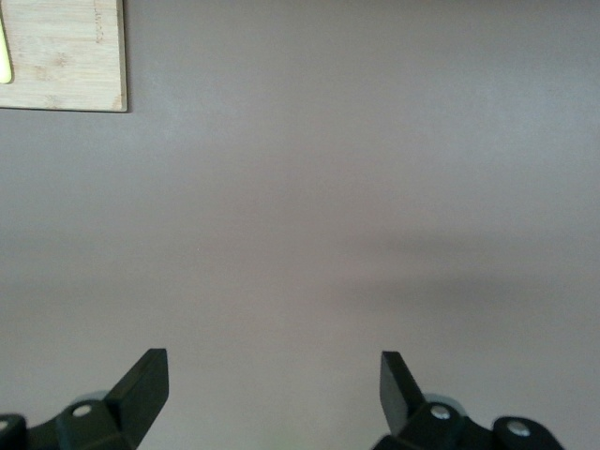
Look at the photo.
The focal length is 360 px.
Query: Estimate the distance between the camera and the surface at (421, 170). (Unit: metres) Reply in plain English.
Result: 0.542 m or so.
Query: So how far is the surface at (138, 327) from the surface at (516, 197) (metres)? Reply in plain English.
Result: My estimate is 0.628 m.
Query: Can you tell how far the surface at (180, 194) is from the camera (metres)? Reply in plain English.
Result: Estimated at 0.547 m.
